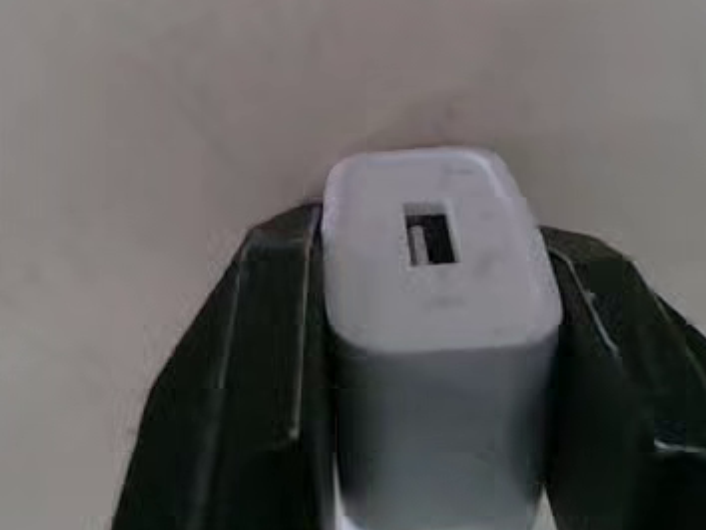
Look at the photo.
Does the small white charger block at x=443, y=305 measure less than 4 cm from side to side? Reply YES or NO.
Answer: YES
